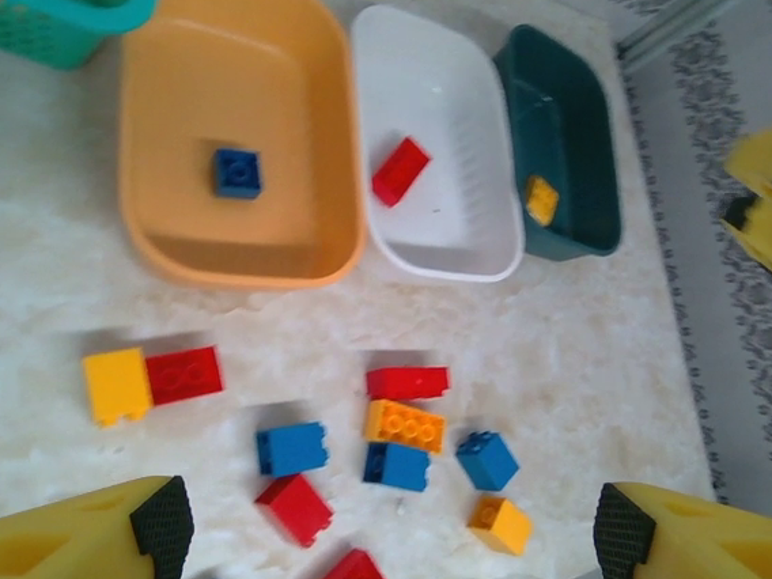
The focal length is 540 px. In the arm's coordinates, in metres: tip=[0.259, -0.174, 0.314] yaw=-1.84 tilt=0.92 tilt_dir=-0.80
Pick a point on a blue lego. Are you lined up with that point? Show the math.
Blue lego: pixel (487, 461)
Spot straight below the gripper: (127, 483)
Offset right in the picture ≈ 0.269 m
Offset up in the picture ≈ 0.018 m
Picture right, in the arm's axes = (cos(yaw), sin(yaw)) = (cos(-1.84), sin(-1.84)) = (-0.266, -0.964)
Picture up, in the arm's axes = (-sin(yaw), cos(yaw)) = (0.964, -0.266)
Move = offset right · picture right + offset up · picture up = 0.269 · (-0.266, -0.964) + 0.018 · (0.964, -0.266) = (-0.054, -0.264) m
Goal = tip + move = (0.259, -0.174) + (-0.054, -0.264) = (0.205, -0.438) m
Length of the move = √((-0.054)² + (-0.264)²) = 0.269 m
Lined up (within 0.02 m)? 0.269 ≥ 0.02, so no
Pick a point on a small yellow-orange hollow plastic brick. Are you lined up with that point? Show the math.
Small yellow-orange hollow plastic brick: pixel (393, 422)
Spot straight below the gripper: (127, 483)
Offset right in the picture ≈ 0.185 m
Offset up in the picture ≈ 0.047 m
Picture right, in the arm's axes = (cos(yaw), sin(yaw)) = (cos(-1.84), sin(-1.84)) = (-0.266, -0.964)
Picture up, in the arm's axes = (-sin(yaw), cos(yaw)) = (0.964, -0.266)
Move = offset right · picture right + offset up · picture up = 0.185 · (-0.266, -0.964) + 0.047 · (0.964, -0.266) = (-0.004, -0.191) m
Goal = tip + move = (0.259, -0.174) + (-0.004, -0.191) = (0.255, -0.365) m
Length of the move = √((-0.004)² + (-0.191)²) = 0.191 m
Lined up (within 0.02 m)? 0.191 ≥ 0.02, so no
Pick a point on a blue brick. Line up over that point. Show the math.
Blue brick: pixel (291, 449)
Spot straight below the gripper: (127, 483)
Offset right in the picture ≈ 0.095 m
Offset up in the picture ≈ 0.023 m
Picture right, in the arm's axes = (cos(yaw), sin(yaw)) = (cos(-1.84), sin(-1.84)) = (-0.266, -0.964)
Picture up, in the arm's axes = (-sin(yaw), cos(yaw)) = (0.964, -0.266)
Move = offset right · picture right + offset up · picture up = 0.095 · (-0.266, -0.964) + 0.023 · (0.964, -0.266) = (-0.003, -0.098) m
Goal = tip + move = (0.259, -0.174) + (-0.003, -0.098) = (0.256, -0.272) m
Length of the move = √((-0.003)² + (-0.098)²) = 0.098 m
Lined up to begin with (within 0.02 m)? 0.098 ≥ 0.02, so no
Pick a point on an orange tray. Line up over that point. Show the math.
Orange tray: pixel (239, 64)
Spot straight below the gripper: (127, 483)
Offset right in the picture ≈ 0.038 m
Offset up in the picture ≈ 0.330 m
Picture right, in the arm's axes = (cos(yaw), sin(yaw)) = (cos(-1.84), sin(-1.84)) = (-0.266, -0.964)
Picture up, in the arm's axes = (-sin(yaw), cos(yaw)) = (0.964, -0.266)
Move = offset right · picture right + offset up · picture up = 0.038 · (-0.266, -0.964) + 0.330 · (0.964, -0.266) = (0.308, -0.124) m
Goal = tip + move = (0.259, -0.174) + (0.308, -0.124) = (0.567, -0.298) m
Length of the move = √(0.308² + (-0.124)²) = 0.332 m
Lined up to begin with (within 0.02 m)? 0.332 ≥ 0.02, so no
